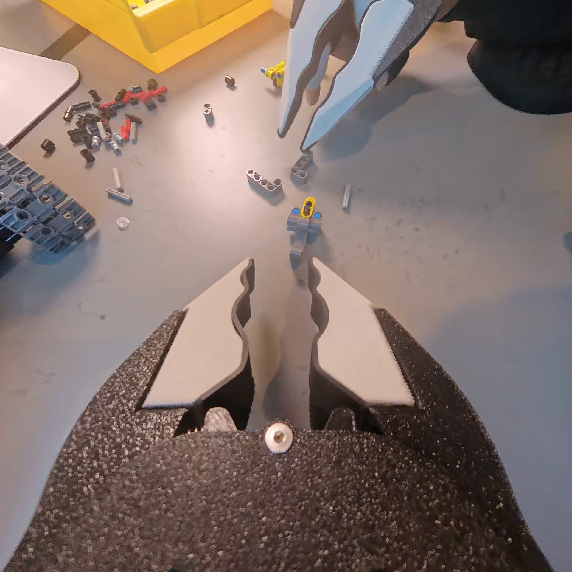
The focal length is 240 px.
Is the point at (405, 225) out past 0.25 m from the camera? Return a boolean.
False
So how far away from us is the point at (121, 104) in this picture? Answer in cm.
24.1 cm.
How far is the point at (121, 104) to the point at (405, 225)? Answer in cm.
29.8 cm.
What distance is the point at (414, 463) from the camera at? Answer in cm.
4.8 cm.
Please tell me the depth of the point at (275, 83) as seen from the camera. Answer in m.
0.253 m.
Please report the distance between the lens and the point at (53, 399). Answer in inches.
5.7 in.
